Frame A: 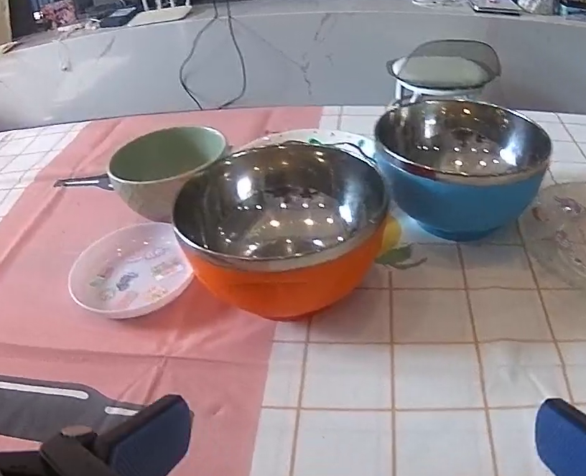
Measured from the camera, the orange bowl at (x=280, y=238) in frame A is 0.33 metres away.
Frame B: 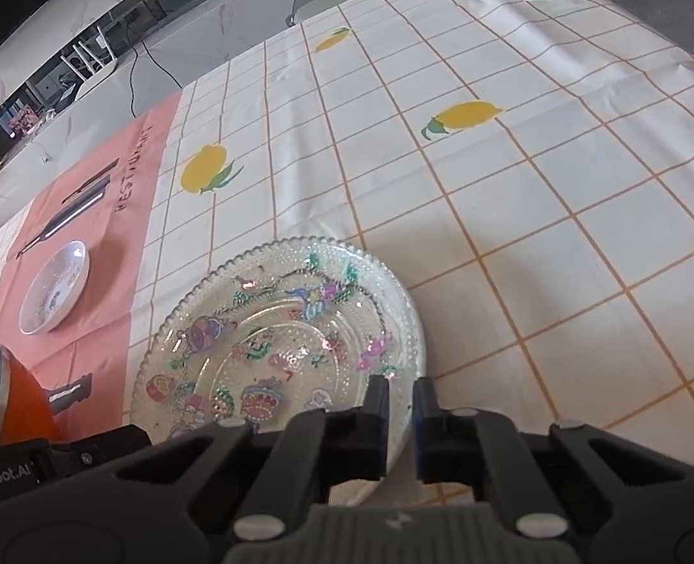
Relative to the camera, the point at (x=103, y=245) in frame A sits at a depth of 0.38 metres.
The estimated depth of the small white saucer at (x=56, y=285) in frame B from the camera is 0.38 metres.
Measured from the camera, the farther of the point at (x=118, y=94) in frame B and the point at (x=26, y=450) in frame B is the point at (x=118, y=94) in frame B.
